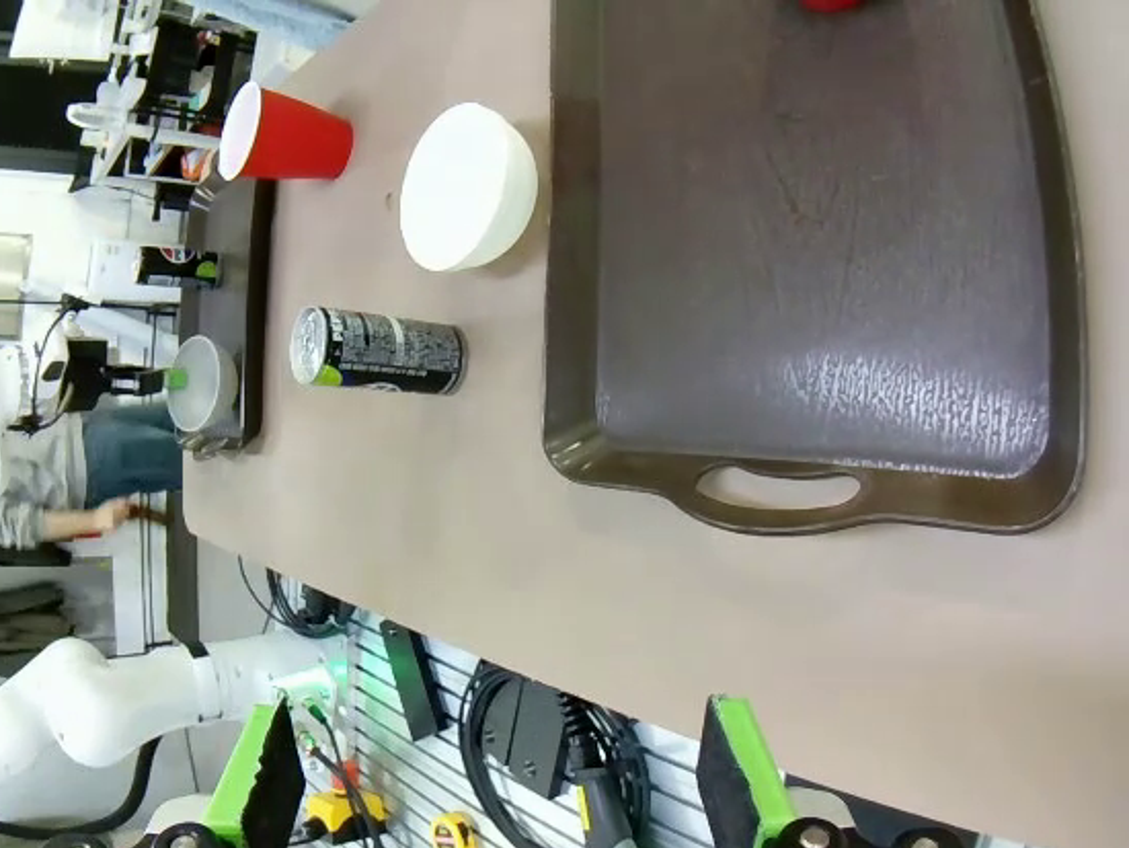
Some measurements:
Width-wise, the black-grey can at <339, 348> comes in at 2 in.
